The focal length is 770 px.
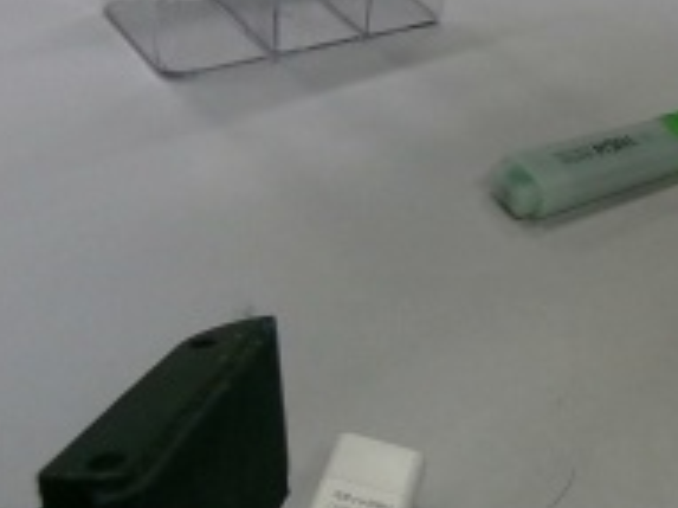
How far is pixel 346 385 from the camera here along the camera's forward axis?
199mm

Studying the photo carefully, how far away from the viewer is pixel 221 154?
267mm

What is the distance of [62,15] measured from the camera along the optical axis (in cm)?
32.2

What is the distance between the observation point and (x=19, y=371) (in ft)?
0.652

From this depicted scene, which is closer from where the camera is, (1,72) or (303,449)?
(303,449)

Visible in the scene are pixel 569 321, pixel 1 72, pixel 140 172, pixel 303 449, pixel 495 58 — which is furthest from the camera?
pixel 495 58

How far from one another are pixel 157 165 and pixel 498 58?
153mm

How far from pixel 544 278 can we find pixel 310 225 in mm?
74

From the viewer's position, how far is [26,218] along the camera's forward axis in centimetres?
23.8

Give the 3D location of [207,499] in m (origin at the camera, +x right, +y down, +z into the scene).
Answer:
(-0.012, 0.024, 0.077)

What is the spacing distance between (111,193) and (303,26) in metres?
0.107

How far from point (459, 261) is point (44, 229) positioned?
0.383ft

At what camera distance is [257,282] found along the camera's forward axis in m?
0.224

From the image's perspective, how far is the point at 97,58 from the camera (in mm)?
302

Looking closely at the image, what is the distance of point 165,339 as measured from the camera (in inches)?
8.19

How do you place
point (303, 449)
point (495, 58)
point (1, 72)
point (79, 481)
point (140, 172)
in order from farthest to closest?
point (495, 58)
point (1, 72)
point (140, 172)
point (303, 449)
point (79, 481)

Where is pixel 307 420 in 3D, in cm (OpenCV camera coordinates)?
(-0.7, 4.1, 19.1)

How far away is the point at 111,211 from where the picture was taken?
0.243 metres

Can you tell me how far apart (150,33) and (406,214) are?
112 millimetres

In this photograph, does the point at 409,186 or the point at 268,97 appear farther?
the point at 268,97

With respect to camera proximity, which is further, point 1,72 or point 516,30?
point 516,30

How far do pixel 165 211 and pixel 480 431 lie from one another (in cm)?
11.6

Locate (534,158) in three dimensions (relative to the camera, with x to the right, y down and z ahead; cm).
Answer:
(6.5, -3.2, 25.2)
